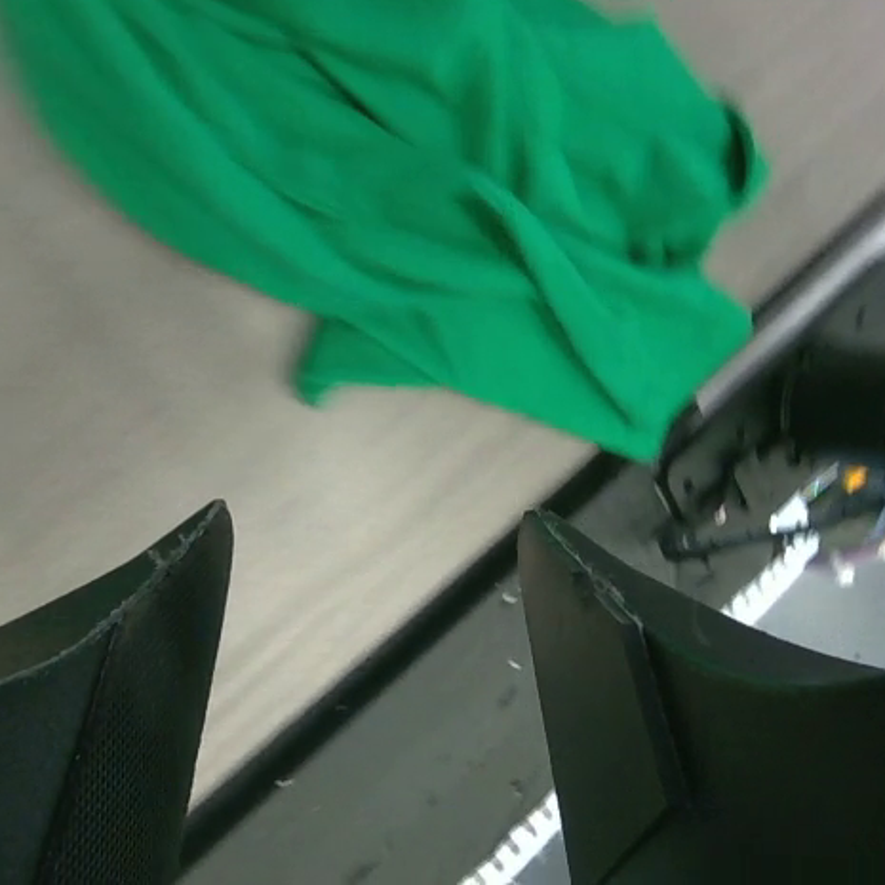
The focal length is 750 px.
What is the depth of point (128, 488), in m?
0.266
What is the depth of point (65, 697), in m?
0.071
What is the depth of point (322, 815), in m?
0.312
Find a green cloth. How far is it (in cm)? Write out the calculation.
Pixel: (474, 170)
Endpoints: (46, 124), (708, 239)
Span in pixels = √((708 − 46)² + (239 − 124)²) = 672 px
True span ≈ 24.6 cm
Distance from the camera = focal length × true span ÷ span in pixels = 750 × 24.6 ÷ 672 = 27.5 cm
